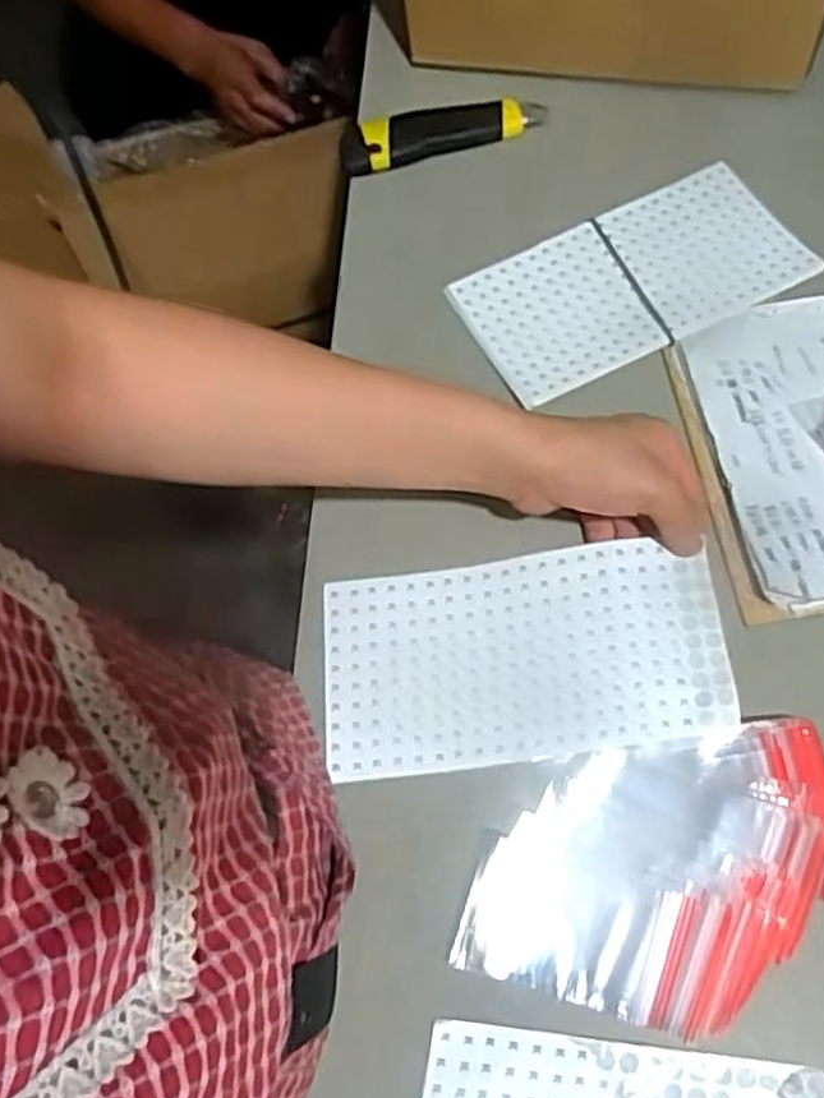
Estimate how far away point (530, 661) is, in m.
0.480
